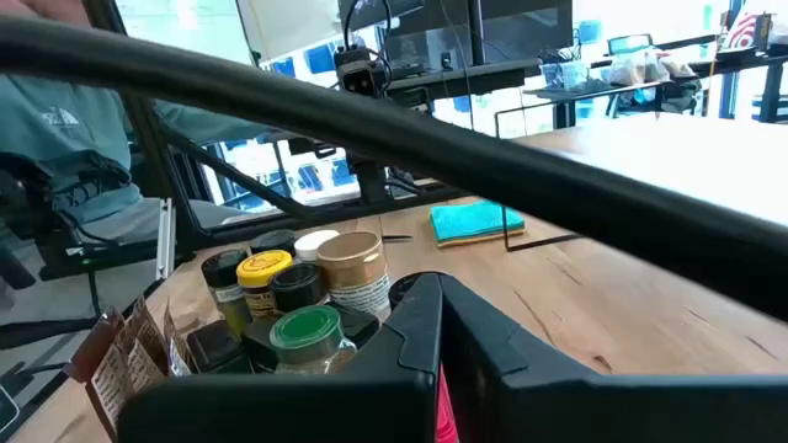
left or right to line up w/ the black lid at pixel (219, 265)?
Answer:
left
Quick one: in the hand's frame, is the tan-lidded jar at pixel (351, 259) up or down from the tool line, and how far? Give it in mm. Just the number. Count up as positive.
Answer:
-90
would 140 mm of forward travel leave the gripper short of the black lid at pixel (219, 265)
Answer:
yes
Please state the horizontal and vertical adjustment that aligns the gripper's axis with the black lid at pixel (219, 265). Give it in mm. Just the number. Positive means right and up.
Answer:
(-183, -114)
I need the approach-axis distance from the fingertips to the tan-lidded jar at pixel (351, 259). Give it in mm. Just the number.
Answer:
208
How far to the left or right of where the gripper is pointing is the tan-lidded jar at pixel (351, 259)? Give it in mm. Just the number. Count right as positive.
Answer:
-52
